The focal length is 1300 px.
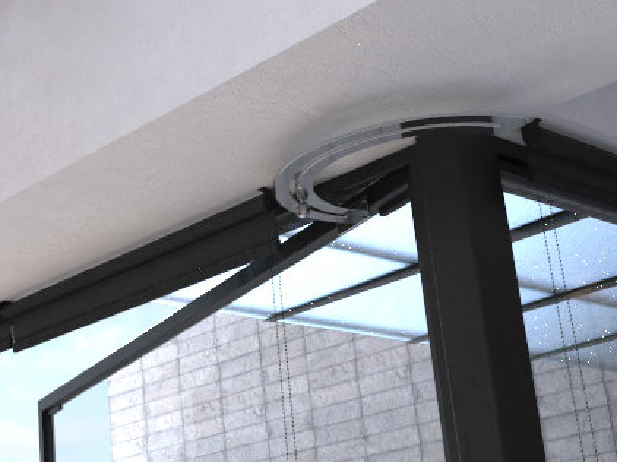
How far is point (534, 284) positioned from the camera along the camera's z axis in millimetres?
2646

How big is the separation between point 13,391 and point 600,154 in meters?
41.3

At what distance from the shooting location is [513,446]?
236cm

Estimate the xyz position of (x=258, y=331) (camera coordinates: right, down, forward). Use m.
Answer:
(-0.13, 0.25, 3.22)

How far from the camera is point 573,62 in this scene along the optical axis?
7.65ft

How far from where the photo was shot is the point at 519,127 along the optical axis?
2604 mm

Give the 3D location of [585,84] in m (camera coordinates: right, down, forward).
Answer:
(0.50, -0.27, 2.43)

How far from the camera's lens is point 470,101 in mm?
2449

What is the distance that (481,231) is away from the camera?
249 cm

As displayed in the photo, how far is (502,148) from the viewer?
264cm

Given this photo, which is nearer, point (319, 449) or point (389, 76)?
point (389, 76)

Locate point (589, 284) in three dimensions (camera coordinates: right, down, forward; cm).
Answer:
(59, 11, 280)

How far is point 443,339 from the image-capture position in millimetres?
2467

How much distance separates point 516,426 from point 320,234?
747 millimetres

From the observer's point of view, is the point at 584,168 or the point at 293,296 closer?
the point at 584,168

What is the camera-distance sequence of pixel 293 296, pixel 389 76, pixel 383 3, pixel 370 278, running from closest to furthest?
pixel 383 3 → pixel 389 76 → pixel 370 278 → pixel 293 296

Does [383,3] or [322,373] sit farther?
[322,373]

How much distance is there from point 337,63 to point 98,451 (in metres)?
2.26

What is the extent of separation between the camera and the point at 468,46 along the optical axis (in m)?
2.22

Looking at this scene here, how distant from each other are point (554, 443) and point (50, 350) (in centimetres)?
4166

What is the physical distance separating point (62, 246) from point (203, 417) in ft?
2.34

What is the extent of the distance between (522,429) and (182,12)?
3.21 feet

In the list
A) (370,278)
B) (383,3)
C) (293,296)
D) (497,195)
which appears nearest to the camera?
(383,3)
